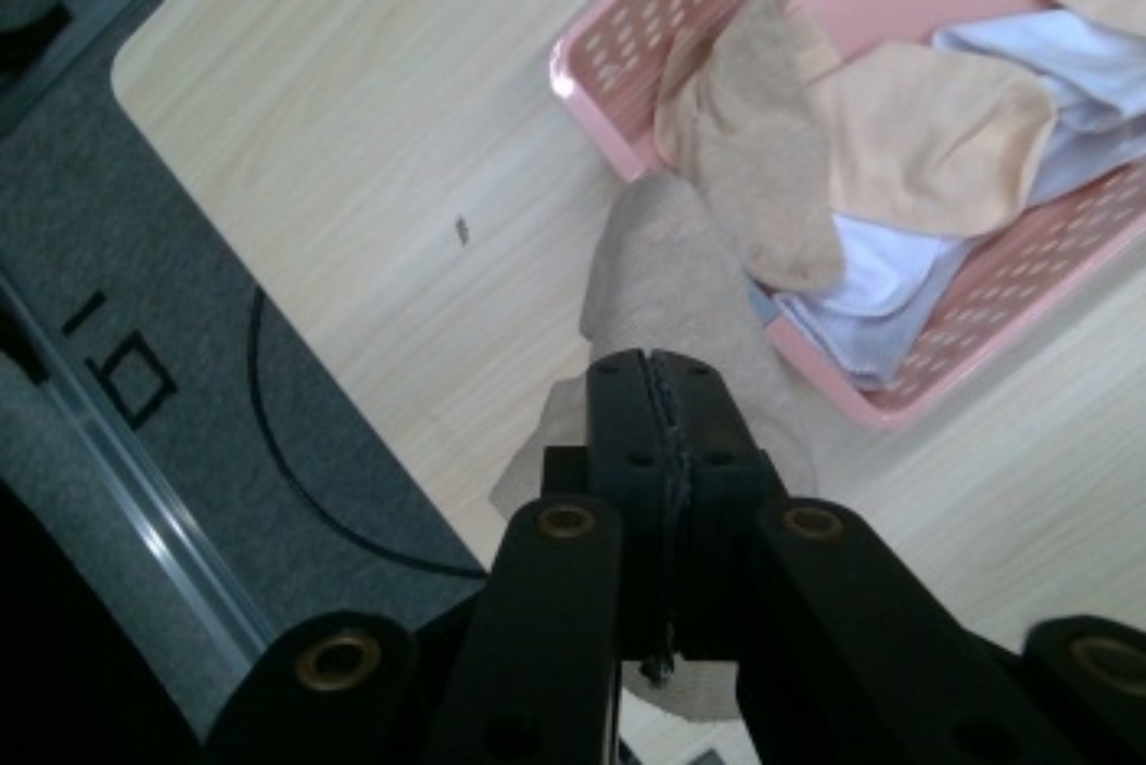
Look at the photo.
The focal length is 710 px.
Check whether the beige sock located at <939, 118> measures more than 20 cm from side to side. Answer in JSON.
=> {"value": false}
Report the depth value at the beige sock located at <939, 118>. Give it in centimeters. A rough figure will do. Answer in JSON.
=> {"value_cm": 32}
